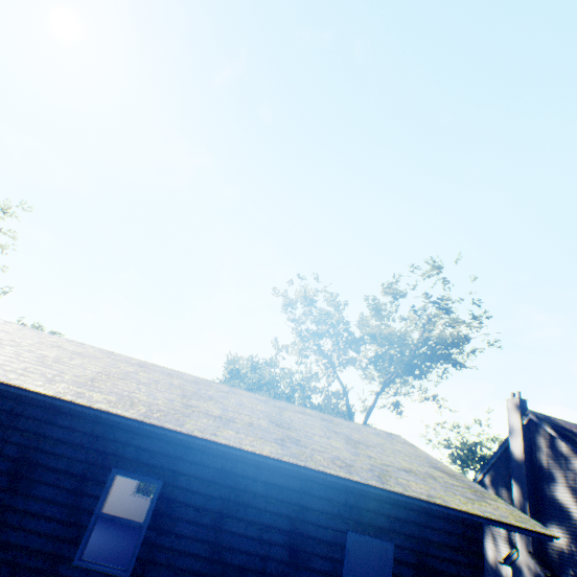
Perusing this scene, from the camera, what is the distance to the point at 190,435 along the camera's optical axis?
591 centimetres

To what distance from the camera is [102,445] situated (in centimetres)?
661

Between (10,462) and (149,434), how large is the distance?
8.33 ft

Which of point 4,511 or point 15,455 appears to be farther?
point 15,455

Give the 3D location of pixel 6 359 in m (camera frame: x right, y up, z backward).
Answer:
(-6.16, -1.58, -7.05)

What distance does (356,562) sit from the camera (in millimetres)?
11642

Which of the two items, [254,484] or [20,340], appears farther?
[20,340]

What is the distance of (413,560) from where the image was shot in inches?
271

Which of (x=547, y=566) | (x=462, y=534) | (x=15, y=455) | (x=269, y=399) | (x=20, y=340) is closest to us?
(x=15, y=455)

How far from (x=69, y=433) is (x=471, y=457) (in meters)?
60.3

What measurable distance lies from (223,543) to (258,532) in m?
0.71

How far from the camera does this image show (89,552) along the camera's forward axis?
9.28 meters

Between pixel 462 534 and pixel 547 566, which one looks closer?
pixel 462 534

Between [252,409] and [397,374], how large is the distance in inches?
884

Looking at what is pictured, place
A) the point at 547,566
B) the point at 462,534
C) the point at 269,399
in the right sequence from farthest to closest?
the point at 547,566 > the point at 269,399 > the point at 462,534

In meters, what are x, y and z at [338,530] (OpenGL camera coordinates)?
(1.03, -5.10, -6.84)

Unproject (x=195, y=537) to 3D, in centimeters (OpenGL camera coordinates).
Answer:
(-180, -488, -625)

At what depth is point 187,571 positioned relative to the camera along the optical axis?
600 centimetres

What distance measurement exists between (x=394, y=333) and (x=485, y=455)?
39298 millimetres

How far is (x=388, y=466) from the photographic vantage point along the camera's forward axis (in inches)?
307

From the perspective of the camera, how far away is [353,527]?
693 cm

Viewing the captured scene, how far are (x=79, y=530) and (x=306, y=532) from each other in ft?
14.3

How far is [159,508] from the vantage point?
634 centimetres
